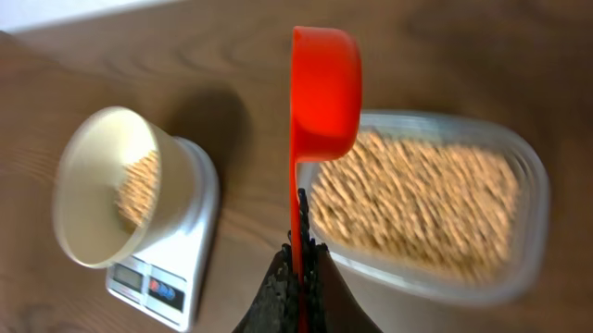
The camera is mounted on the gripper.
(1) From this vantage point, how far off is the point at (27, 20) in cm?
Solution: 71.4cm
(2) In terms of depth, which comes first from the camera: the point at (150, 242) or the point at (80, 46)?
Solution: the point at (150, 242)
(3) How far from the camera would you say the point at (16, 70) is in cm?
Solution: 73.2cm
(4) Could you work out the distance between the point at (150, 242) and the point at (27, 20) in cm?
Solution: 76.5cm
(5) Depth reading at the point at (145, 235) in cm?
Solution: 28.5cm
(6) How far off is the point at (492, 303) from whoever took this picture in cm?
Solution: 23.5cm
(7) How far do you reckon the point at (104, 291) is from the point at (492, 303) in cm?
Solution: 48.4cm
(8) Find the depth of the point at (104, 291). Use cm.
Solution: 43.5cm
